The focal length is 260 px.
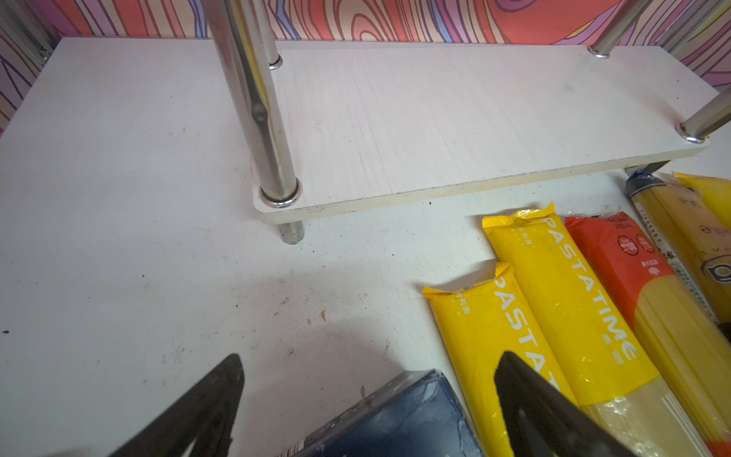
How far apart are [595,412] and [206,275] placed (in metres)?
0.325

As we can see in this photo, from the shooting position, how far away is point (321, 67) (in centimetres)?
27.6

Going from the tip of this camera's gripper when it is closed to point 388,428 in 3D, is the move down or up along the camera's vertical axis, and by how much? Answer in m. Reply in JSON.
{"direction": "down", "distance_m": 0.043}

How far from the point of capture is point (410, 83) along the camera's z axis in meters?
0.282

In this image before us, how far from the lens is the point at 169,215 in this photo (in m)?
0.246

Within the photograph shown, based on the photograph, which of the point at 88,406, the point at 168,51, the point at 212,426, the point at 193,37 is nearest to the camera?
the point at 212,426

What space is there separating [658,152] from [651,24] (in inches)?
21.55

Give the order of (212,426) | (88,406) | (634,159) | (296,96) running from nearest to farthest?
(212,426)
(88,406)
(296,96)
(634,159)

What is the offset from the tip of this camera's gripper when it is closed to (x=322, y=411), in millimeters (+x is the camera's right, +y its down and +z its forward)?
(-33, 77, 93)

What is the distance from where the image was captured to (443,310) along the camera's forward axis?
21.5 centimetres

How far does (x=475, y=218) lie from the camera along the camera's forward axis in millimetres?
287

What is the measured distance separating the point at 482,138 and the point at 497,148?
0.057 ft

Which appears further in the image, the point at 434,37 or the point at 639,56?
the point at 639,56

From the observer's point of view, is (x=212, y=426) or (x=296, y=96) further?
(x=296, y=96)

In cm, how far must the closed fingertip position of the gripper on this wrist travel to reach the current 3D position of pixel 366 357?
12.4

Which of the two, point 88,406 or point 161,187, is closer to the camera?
point 88,406

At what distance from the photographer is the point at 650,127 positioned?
296 millimetres

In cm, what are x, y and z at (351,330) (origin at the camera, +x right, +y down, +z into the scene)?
(-1.4, 8.4, 21.6)

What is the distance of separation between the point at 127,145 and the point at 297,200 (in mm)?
235

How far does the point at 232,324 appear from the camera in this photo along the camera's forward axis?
20.8 cm

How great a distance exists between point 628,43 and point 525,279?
0.723m

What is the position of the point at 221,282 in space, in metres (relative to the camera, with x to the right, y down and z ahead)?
(-0.127, 0.048, 0.222)

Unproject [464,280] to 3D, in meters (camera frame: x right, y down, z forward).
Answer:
(0.094, 0.051, 0.249)

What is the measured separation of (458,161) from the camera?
233mm

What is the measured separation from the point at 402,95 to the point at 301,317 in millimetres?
226

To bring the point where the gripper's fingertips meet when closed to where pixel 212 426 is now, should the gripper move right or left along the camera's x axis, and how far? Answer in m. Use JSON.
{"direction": "left", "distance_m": 0.047}

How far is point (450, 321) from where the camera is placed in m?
0.210
